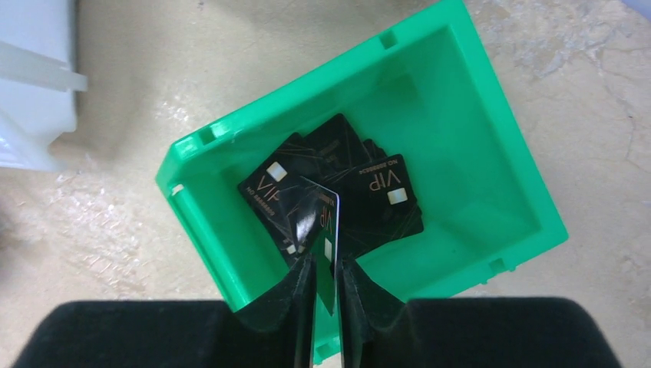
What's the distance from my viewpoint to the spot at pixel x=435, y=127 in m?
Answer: Looks like 0.216 m.
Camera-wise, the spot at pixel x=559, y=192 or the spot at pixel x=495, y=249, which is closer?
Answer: That's the spot at pixel x=495, y=249.
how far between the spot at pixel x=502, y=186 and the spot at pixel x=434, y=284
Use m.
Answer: roughly 0.061 m
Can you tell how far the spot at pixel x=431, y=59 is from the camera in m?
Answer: Roughly 0.172 m from the viewpoint.
